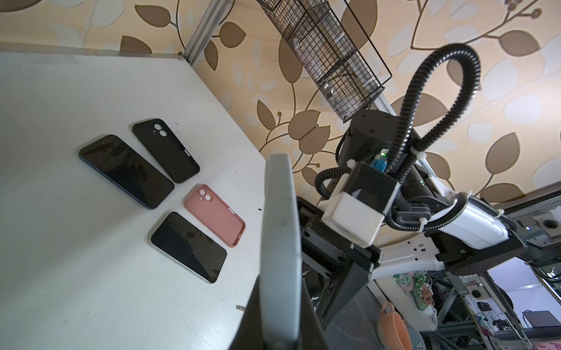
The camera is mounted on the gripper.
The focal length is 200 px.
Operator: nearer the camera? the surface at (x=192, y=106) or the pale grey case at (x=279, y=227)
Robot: the pale grey case at (x=279, y=227)
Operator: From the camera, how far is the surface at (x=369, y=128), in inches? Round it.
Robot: about 9 in
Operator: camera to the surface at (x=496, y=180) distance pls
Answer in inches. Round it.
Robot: about 23 in
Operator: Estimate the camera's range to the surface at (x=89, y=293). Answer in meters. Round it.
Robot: about 0.26 m
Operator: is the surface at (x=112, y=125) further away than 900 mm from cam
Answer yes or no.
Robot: no
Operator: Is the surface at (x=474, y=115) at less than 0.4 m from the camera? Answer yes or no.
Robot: no
